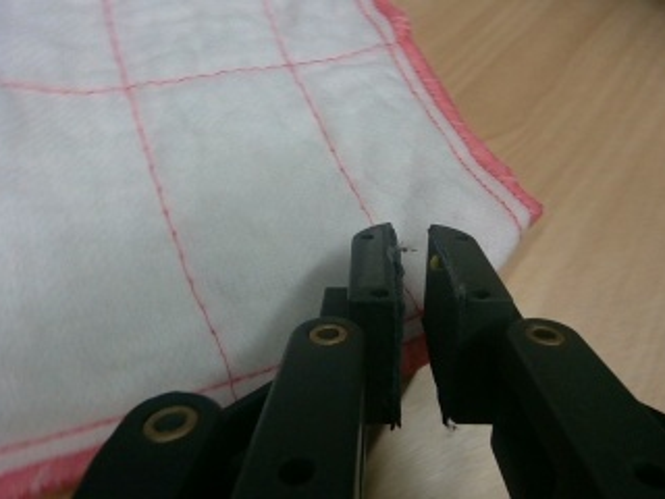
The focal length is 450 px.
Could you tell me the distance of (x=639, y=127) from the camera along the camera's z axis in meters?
0.154

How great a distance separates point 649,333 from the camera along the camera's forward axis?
11.8cm

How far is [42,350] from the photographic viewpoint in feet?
0.321

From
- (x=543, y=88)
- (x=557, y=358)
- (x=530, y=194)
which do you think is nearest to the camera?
(x=557, y=358)

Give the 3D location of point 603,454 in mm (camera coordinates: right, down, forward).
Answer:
(28, 21, 44)

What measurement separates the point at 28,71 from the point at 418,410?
135 mm

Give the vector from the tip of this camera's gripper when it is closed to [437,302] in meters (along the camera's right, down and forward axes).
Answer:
(0.001, 0.002, -0.028)

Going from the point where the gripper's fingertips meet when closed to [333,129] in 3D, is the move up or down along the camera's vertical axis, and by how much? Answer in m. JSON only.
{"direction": "up", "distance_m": 0.043}

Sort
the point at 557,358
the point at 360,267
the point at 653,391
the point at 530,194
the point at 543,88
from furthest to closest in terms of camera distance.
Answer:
the point at 543,88
the point at 530,194
the point at 653,391
the point at 360,267
the point at 557,358

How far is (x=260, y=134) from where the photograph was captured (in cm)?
12.9

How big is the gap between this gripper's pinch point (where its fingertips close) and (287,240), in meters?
0.032

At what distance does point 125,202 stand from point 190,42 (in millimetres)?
58

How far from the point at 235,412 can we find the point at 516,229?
3.79 inches

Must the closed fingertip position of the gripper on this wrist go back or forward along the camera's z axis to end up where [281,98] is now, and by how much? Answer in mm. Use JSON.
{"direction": "forward", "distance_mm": 24}

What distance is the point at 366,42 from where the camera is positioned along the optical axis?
152 mm

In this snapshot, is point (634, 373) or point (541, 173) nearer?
point (634, 373)

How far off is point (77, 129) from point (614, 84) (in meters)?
0.180

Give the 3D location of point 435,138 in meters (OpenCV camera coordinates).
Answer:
(0.032, -0.034, 0.137)

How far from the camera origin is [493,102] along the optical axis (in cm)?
14.8

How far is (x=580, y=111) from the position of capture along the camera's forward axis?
153 mm

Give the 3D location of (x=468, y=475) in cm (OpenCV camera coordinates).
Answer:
(3.1, 5.1, 9.9)

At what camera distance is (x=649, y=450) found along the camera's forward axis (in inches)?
1.72

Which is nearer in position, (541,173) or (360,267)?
(360,267)

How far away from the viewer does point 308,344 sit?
65mm

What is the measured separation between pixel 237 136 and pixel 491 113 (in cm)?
8.2

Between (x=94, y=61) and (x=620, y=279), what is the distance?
0.163 m

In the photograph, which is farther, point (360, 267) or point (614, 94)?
point (614, 94)
